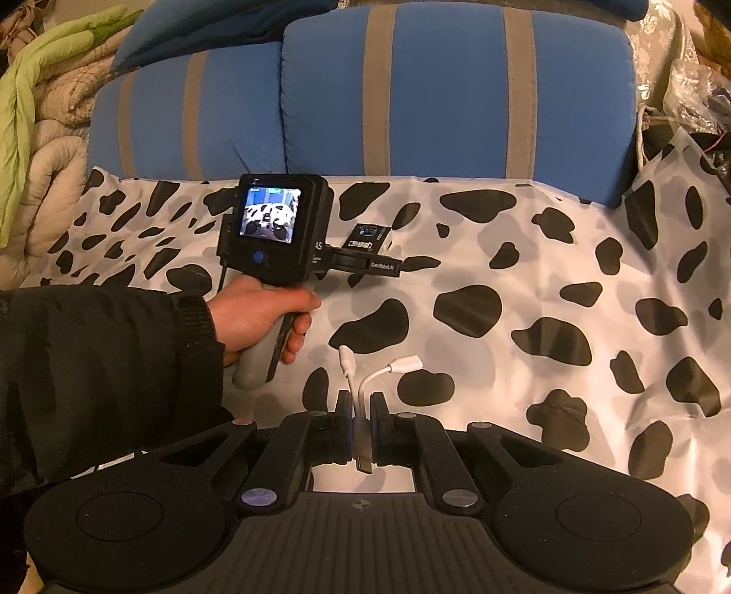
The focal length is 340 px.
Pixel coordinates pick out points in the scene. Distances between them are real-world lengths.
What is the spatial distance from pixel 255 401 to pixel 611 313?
38.8 cm

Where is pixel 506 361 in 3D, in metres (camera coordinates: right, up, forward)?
(0.134, -0.039, 0.294)

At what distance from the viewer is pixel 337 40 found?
41.2cm

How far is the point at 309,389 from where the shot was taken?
31.0 centimetres

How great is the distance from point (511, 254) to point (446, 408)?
21.2 cm

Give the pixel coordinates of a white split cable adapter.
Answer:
(365,379)

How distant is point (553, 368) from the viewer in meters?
0.28

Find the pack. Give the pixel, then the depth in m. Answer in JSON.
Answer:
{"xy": [369, 238], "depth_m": 0.427}

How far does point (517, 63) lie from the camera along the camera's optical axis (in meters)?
0.34

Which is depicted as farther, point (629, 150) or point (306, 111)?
point (306, 111)

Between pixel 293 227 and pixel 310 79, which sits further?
pixel 310 79

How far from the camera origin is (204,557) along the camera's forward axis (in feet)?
0.13

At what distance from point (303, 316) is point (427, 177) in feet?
1.01

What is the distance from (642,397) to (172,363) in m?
0.41

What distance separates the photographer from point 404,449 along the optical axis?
9.1 centimetres

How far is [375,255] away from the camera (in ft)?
1.12

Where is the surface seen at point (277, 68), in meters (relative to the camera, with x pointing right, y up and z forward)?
(-0.152, 0.459, 0.495)

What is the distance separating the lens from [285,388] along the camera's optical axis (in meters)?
0.31

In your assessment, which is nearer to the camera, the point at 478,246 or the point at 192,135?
the point at 478,246
